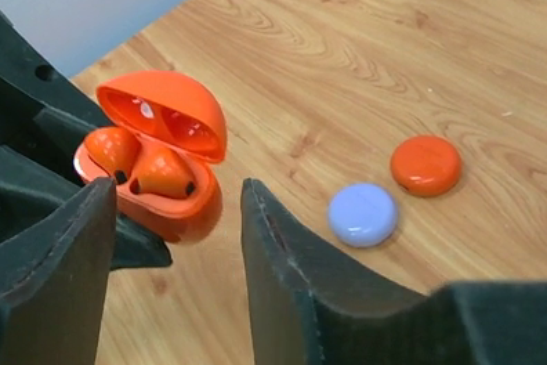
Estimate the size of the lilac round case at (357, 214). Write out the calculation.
Real span ≈ 4.8 cm
Opposite edges: (328, 214), (397, 214)
Span in pixels = 397 - 328 = 69 px
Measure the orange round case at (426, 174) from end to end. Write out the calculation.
Real span ≈ 4.8 cm
Opposite edges: (426, 134), (426, 197)
Span in pixels = 197 - 134 = 63 px
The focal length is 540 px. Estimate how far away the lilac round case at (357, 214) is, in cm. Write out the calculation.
Depth = focal length × real span / span in pixels = 540 × 4.8 / 69 = 37.6 cm
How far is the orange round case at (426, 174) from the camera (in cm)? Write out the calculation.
Depth = focal length × real span / span in pixels = 540 × 4.8 / 63 = 41.1 cm
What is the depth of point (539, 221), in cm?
35.2
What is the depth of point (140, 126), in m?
0.16
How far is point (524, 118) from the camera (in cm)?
40.9
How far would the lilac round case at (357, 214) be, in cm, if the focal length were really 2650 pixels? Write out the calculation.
Depth = focal length × real span / span in pixels = 2650 × 4.8 / 69 = 184.3 cm
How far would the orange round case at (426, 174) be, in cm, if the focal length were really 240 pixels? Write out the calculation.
Depth = focal length × real span / span in pixels = 240 × 4.8 / 63 = 18.3 cm
